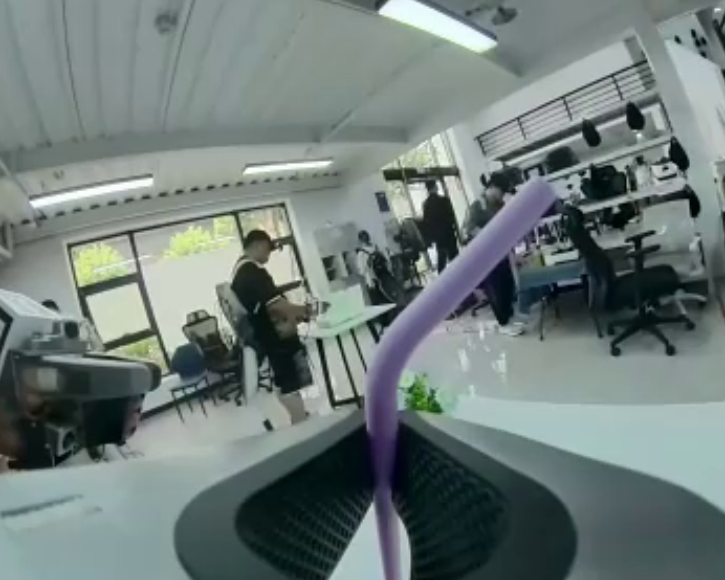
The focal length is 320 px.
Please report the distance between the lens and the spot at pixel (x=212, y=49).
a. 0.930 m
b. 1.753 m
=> b.
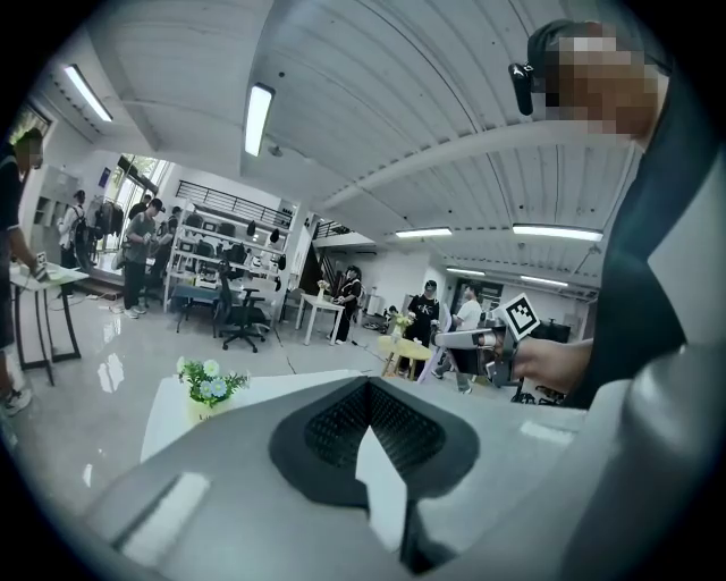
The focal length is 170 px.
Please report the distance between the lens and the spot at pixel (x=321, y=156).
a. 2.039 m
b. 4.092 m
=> a.
